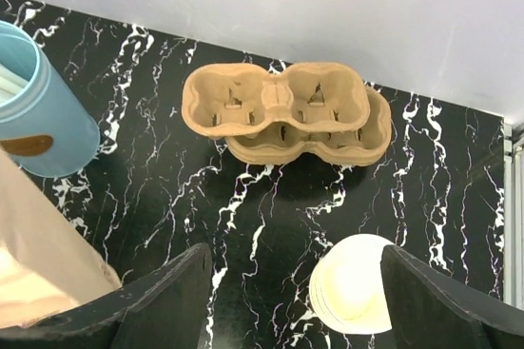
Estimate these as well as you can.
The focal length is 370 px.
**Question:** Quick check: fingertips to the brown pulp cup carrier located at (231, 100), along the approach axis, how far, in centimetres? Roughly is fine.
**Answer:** That'd be 32 centimetres.

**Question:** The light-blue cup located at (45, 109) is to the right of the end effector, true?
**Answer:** Nope.

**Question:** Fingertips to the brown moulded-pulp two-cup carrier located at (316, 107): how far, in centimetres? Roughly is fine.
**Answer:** Looks like 36 centimetres.

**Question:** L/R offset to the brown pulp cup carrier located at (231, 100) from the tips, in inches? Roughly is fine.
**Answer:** 3 inches left or so.

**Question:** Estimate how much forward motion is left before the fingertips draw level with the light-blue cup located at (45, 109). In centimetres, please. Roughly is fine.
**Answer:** I'd say 24 centimetres.

